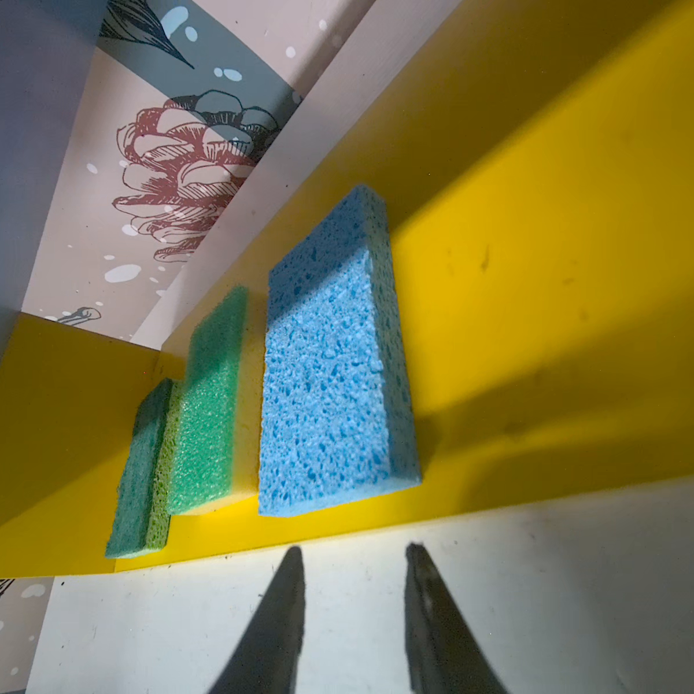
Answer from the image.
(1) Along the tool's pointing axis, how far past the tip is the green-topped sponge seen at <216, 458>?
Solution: 87mm
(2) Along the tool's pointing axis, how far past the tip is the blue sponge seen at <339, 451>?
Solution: 42mm
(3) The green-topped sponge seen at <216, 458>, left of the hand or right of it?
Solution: left
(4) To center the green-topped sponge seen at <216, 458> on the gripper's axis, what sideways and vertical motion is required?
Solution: 70mm to the left, 47mm down
